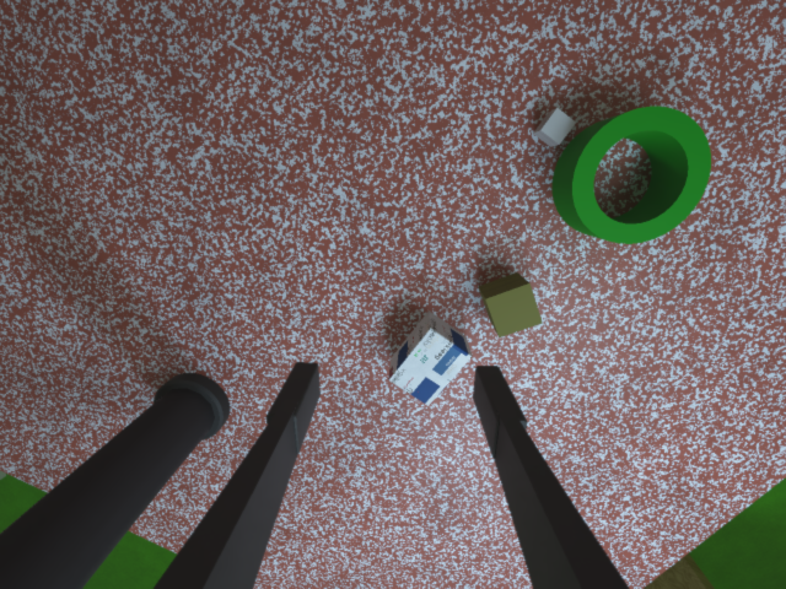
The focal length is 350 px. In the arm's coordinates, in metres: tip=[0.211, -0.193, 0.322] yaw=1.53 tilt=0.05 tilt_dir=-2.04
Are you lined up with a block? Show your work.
Block: pixel (510, 304)
Spot straight below the gripper: (409, 257)
Offset right in the picture ≈ 0.102 m
Offset up in the picture ≈ -0.037 m
Picture right, in the arm's axes = (cos(yaw), sin(yaw)) = (cos(1.53), sin(1.53)) = (0.041, 0.999)
Picture up, in the arm's axes = (-sin(yaw), cos(yaw)) = (-0.999, 0.041)
Move = offset right · picture right + offset up · picture up = 0.102 · (0.041, 0.999) + (-0.037) · (-0.999, 0.041) = (0.041, 0.100) m
Goal = tip + move = (0.211, -0.193) + (0.041, 0.100) = (0.252, -0.093) m
Length of the move = √(0.041² + 0.100²) = 0.108 m
Lined up (within 0.02 m)? 0.108 ≥ 0.02, so no
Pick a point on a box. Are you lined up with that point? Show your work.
Box: pixel (429, 358)
Spot straight below the gripper: (409, 257)
Offset right in the picture ≈ 0.024 m
Offset up in the picture ≈ -0.095 m
Picture right, in the arm's axes = (cos(yaw), sin(yaw)) = (cos(1.53), sin(1.53)) = (0.041, 0.999)
Picture up, in the arm's axes = (-sin(yaw), cos(yaw)) = (-0.999, 0.041)
Move = offset right · picture right + offset up · picture up = 0.024 · (0.041, 0.999) + (-0.095) · (-0.999, 0.041) = (0.096, 0.020) m
Goal = tip + move = (0.211, -0.193) + (0.096, 0.020) = (0.307, -0.173) m
Length of the move = √(0.096² + 0.020²) = 0.098 m
Lined up (within 0.02 m)? 0.098 ≥ 0.02, so no
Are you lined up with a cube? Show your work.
Cube: pixel (554, 128)
Spot straight below the gripper: (409, 257)
Offset right in the picture ≈ 0.128 m
Offset up in the picture ≈ 0.125 m
Picture right, in the arm's axes = (cos(yaw), sin(yaw)) = (cos(1.53), sin(1.53)) = (0.041, 0.999)
Picture up, in the arm's axes = (-sin(yaw), cos(yaw)) = (-0.999, 0.041)
Move = offset right · picture right + offset up · picture up = 0.128 · (0.041, 0.999) + 0.125 · (-0.999, 0.041) = (-0.120, 0.133) m
Goal = tip + move = (0.211, -0.193) + (-0.120, 0.133) = (0.091, -0.060) m
Length of the move = √((-0.120)² + 0.133²) = 0.179 m
Lined up (within 0.02 m)? 0.179 ≥ 0.02, so no
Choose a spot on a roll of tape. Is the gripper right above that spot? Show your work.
Roll of tape: pixel (668, 182)
Spot straight below the gripper: (409, 257)
Offset right in the picture ≈ 0.234 m
Offset up in the picture ≈ 0.080 m
Picture right, in the arm's axes = (cos(yaw), sin(yaw)) = (cos(1.53), sin(1.53)) = (0.041, 0.999)
Picture up, in the arm's axes = (-sin(yaw), cos(yaw)) = (-0.999, 0.041)
Move = offset right · picture right + offset up · picture up = 0.234 · (0.041, 0.999) + 0.080 · (-0.999, 0.041) = (-0.070, 0.237) m
Goal = tip + move = (0.211, -0.193) + (-0.070, 0.237) = (0.141, 0.044) m
Length of the move = √((-0.070)² + 0.237²) = 0.247 m
Lined up (within 0.02 m)? 0.247 ≥ 0.02, so no
